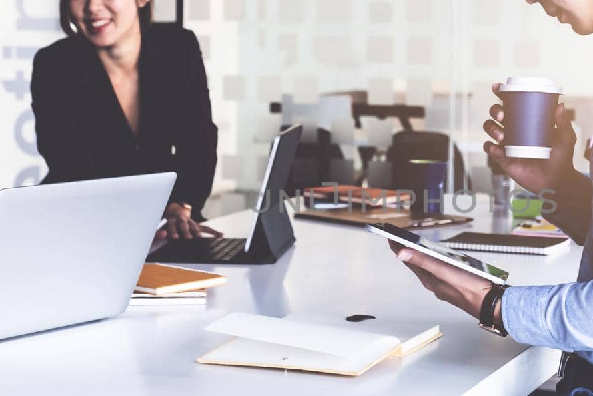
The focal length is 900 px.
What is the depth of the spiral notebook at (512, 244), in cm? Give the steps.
Opposite edges: (441, 240), (565, 248)
Actual size ≈ 31.0 cm
Size in pixels = √((565 − 441)² + (248 − 240)²) = 124 px
Depth = focal length × actual size / size in pixels = 900 × 31.0 / 124 = 225.0 cm
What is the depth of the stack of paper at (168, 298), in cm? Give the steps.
Opposite edges: (130, 299), (207, 297)
Actual size ≈ 13.4 cm
Size in pixels = √((207 − 130)² + (299 − 297)²) = 77 px
Depth = focal length × actual size / size in pixels = 900 × 13.4 / 77 = 156.6 cm
